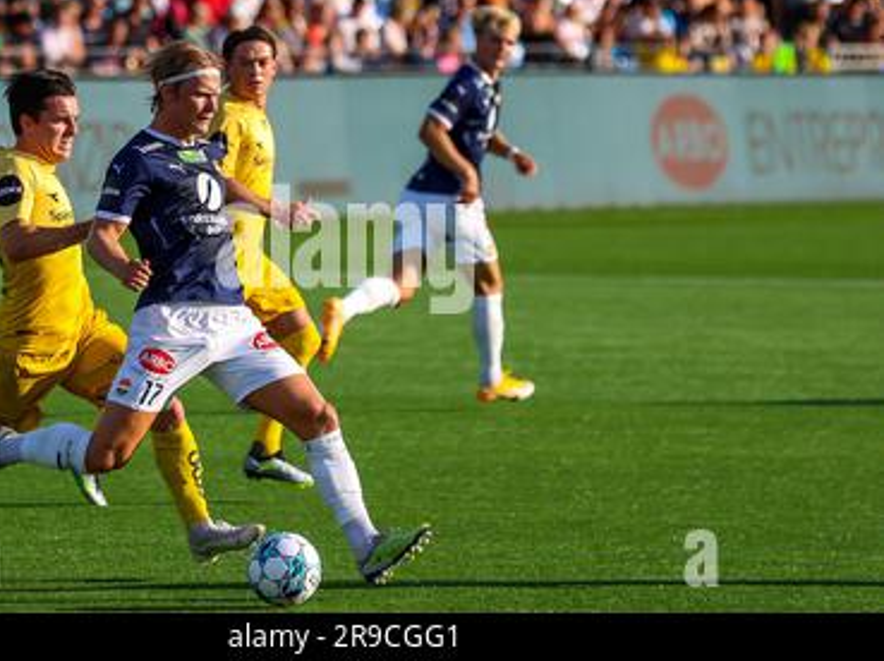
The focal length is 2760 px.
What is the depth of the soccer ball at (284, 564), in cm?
973.4
